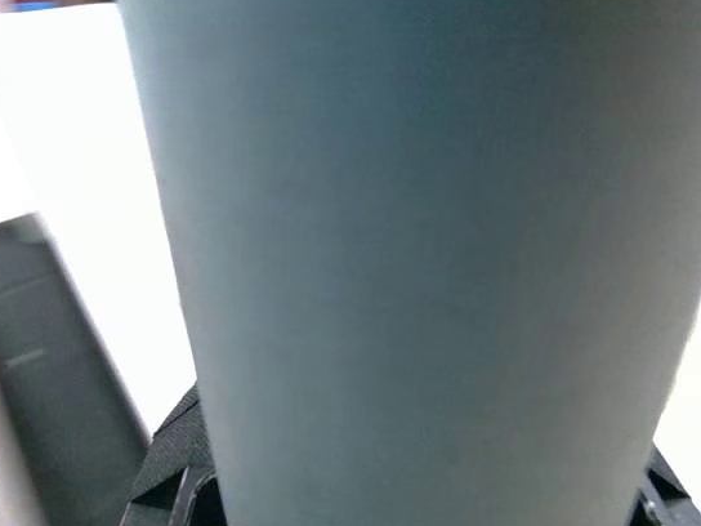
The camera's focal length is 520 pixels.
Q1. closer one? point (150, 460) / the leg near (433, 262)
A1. leg near (433, 262)

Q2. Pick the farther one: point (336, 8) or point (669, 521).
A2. point (669, 521)

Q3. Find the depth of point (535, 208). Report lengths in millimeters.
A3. 48

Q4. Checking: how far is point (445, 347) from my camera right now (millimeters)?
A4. 49

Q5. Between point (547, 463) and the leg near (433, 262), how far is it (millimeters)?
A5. 26

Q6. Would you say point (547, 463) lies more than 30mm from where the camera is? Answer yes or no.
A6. yes

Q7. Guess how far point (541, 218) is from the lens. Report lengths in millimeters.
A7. 48

